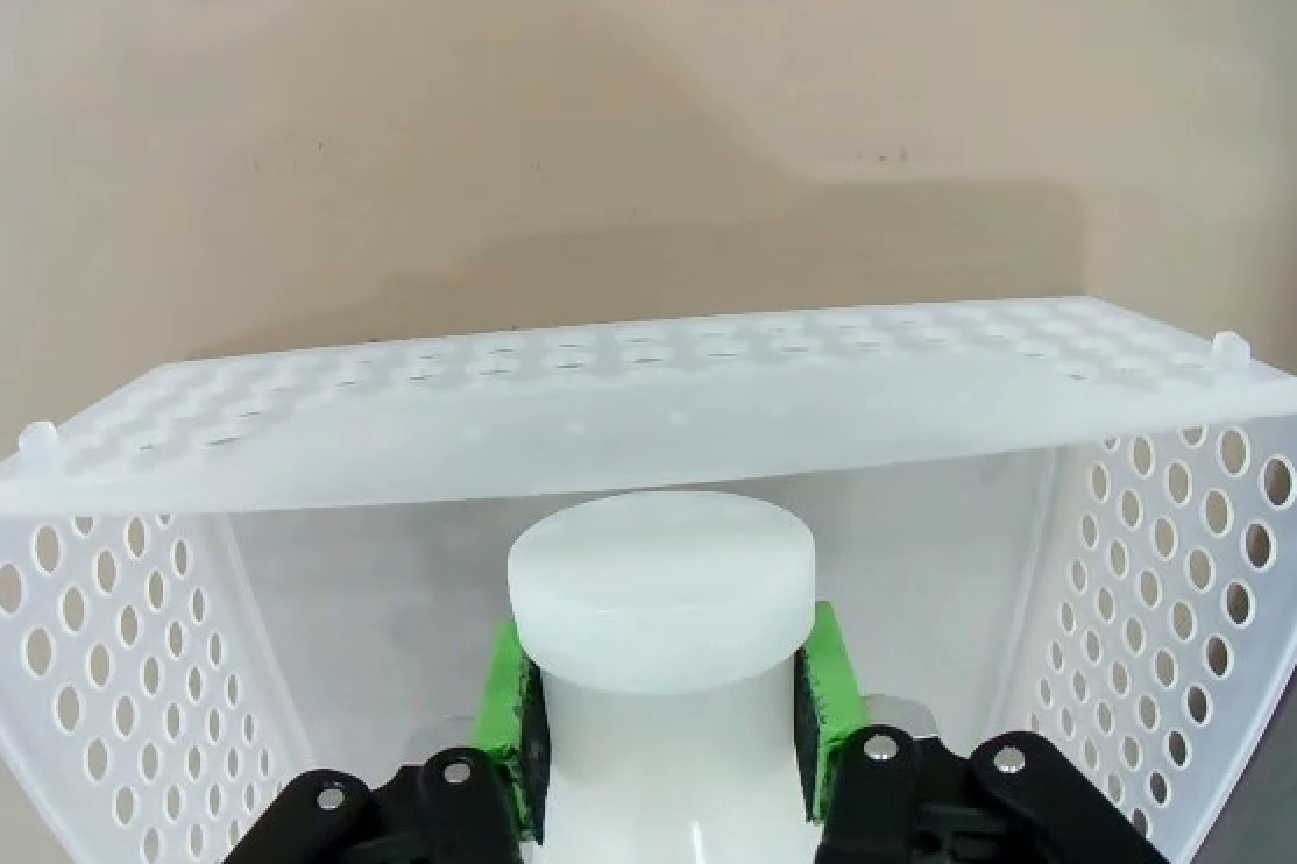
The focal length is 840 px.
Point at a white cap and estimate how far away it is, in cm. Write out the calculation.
Position in the image: (650, 590)
Edge pixels: (511, 592), (813, 592)
Size in pixels = 813 - 511 = 302 px
Real size ≈ 4.7 cm
Depth = focal length · real size / size in pixels = 840 · 4.7 / 302 = 13.1 cm
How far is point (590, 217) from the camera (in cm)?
14.7
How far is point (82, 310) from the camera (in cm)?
14.6
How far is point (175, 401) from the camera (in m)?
0.123
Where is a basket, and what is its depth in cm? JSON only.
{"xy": [222, 585], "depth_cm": 16.8}
